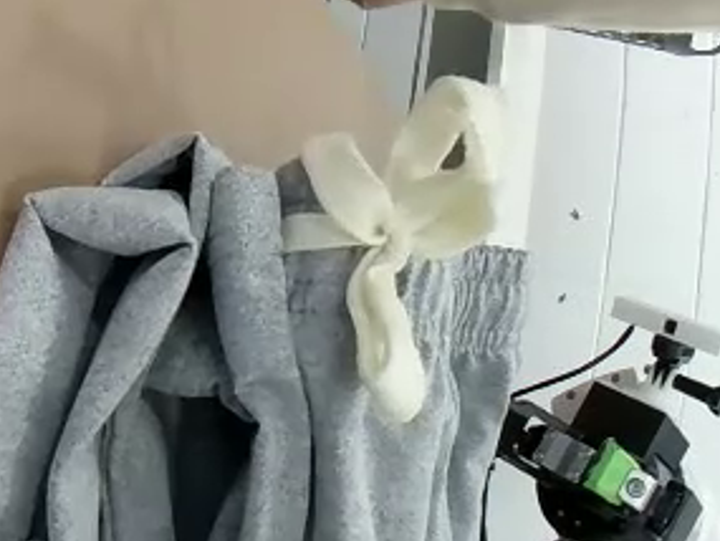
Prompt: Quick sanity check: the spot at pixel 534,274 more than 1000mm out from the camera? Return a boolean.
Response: True

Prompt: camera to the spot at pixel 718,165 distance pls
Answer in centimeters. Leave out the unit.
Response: 176.0

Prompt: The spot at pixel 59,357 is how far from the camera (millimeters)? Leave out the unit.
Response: 167

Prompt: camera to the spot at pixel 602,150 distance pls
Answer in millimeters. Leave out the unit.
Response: 1801

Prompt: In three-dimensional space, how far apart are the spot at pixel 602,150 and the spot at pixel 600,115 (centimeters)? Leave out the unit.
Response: 7.3

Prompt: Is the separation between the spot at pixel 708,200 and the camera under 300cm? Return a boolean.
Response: True

